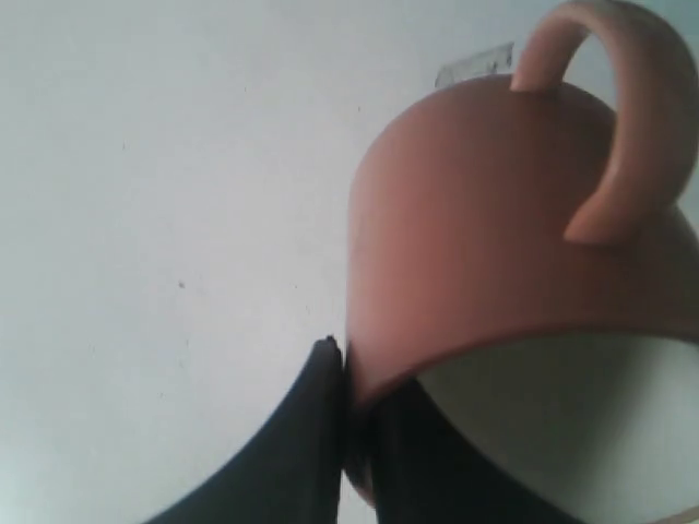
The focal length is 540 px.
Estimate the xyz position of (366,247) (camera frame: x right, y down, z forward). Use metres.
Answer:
(0.004, 0.002, 0.111)

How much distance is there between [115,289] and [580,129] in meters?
0.328

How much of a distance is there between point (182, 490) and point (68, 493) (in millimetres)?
82

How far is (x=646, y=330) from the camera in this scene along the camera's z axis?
0.076 meters

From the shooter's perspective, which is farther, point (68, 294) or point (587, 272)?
point (68, 294)

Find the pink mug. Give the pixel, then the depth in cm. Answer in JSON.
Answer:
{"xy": [492, 239], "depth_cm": 8.8}

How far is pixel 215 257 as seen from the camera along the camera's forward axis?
13.56 inches

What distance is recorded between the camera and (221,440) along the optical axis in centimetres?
32.9

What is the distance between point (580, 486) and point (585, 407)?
0.70 inches

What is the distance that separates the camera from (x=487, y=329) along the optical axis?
0.258ft

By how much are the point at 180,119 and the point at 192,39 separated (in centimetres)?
5.8

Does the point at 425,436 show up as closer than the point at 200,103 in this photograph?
Yes

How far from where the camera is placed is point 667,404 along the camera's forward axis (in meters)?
0.118

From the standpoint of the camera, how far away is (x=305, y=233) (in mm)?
332

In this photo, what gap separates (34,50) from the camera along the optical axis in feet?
1.345

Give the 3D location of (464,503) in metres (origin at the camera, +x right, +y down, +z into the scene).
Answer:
(0.013, 0.031, 0.062)

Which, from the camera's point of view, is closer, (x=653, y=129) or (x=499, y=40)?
(x=653, y=129)

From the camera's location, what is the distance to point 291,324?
1.070ft
